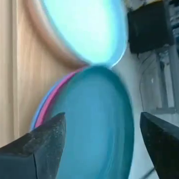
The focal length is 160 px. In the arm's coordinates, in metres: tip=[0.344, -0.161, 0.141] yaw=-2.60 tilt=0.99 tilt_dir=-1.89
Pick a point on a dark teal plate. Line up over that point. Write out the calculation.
Dark teal plate: at (93, 119)
Where the gripper would land: (25, 121)
Gap right in the image: about 0.085 m
Gap up in the image: about 0.004 m
Image right, in the arm's axes = (cos(yaw), sin(yaw)) = (cos(-2.60), sin(-2.60)) = (-0.857, -0.516)
Image up, in the arm's axes = (-sin(yaw), cos(yaw)) = (0.516, -0.857)
Move = gap right * image right + gap up * image up = 0.085 * (-0.857, -0.516) + 0.004 * (0.516, -0.857) = (-0.071, -0.047) m
Target = tip + move = (0.344, -0.161) + (-0.071, -0.047) = (0.273, -0.208) m
Distance to move = sqrt((-0.071)^2 + (-0.047)^2) = 0.085 m
Already lined up (within 0.02 m)? 0.085 >= 0.02, so no
